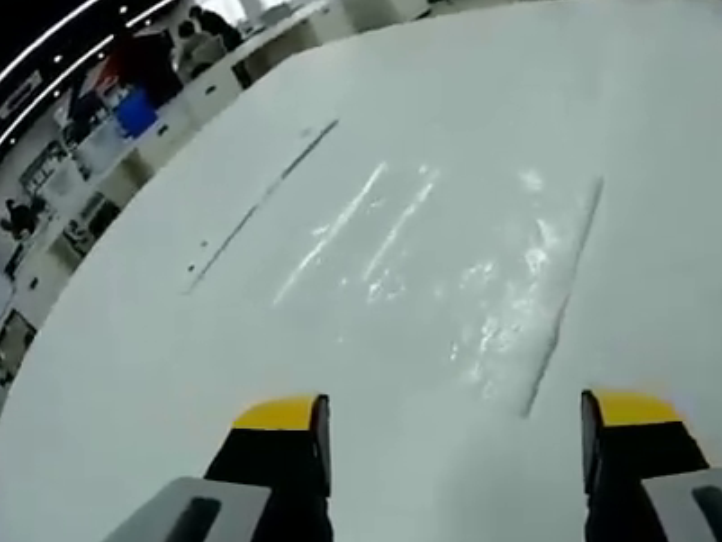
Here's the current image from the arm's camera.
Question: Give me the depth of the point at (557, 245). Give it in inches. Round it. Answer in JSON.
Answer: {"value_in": 11}

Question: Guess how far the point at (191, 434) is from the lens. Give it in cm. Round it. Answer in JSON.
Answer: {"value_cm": 32}

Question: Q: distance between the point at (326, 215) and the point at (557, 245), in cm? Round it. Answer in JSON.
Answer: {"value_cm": 29}

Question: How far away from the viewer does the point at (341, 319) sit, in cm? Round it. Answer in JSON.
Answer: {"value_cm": 33}

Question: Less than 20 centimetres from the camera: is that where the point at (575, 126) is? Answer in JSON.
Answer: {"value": false}

